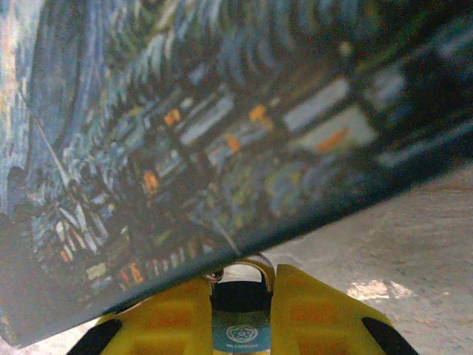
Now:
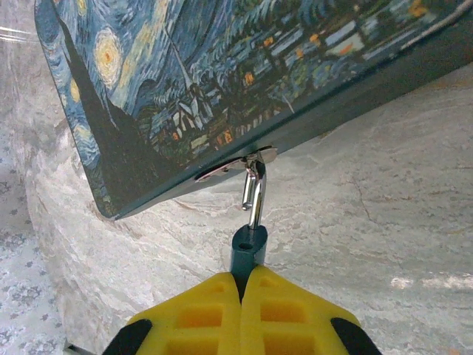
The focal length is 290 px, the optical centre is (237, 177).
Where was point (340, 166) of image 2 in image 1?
[330, 271]
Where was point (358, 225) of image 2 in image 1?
hidden
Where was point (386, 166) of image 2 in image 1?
[391, 279]
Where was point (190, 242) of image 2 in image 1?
hidden
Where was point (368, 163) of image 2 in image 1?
[367, 273]
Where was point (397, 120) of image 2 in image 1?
[402, 225]
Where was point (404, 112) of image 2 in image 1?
[412, 215]
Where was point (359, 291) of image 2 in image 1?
out of view
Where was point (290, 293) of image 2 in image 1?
on the gripper
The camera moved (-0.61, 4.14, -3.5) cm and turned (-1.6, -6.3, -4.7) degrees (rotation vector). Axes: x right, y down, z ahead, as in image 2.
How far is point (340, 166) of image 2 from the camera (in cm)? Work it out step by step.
In image 1: (330, 271)
Lens distortion: small
Without the rotation = (330, 271) rotated by (1.6, 6.3, 4.7) degrees = (357, 275)
Parallax in y = 275 − 166 = 109 px
Pixels from centre = 275 − 177 = 98 px
Depth = (focal length × move down − pixels from centre × move ahead) / parallax = (290 × 4.14 − 98 × (-3.5)) / 109 = (1200.6 − (-343)) / 109 = 1543.6 / 109 = 14.2 cm
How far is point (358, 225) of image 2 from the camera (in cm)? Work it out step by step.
In image 1: hidden, so can't triangulate
Estimated depth ≈ 14.0 cm
